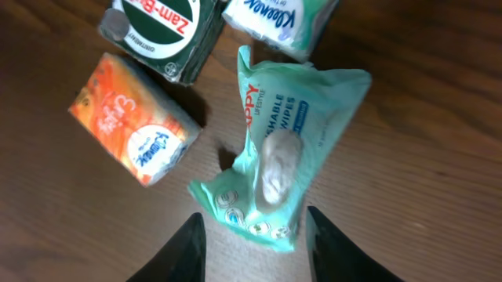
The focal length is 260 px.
Which direction would be a mistaken instruction for sliding from the package @ <138, 122> over to the packet @ <302, 100> in this image, left or right? Return JSON. -> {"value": "left"}
In an unmirrored copy of the camera image, which side of the package @ <138, 122> would the packet @ <302, 100> appear on: right or left? Return JSON. -> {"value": "right"}
